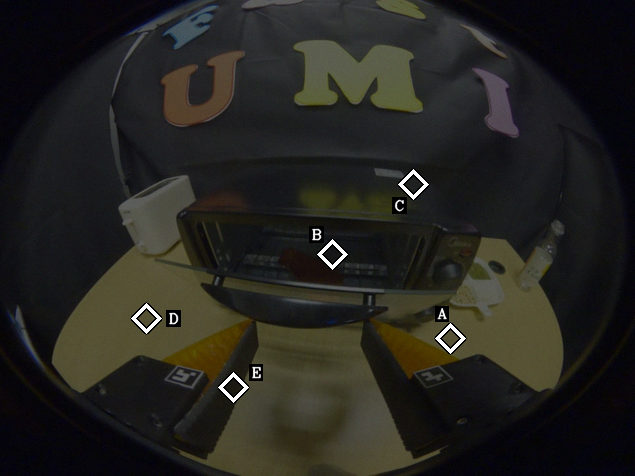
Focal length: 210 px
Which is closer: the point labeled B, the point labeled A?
the point labeled A
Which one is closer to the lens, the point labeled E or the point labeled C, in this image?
the point labeled E
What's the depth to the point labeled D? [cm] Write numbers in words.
twenty-seven centimetres
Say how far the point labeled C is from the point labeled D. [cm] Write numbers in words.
fifty-three centimetres
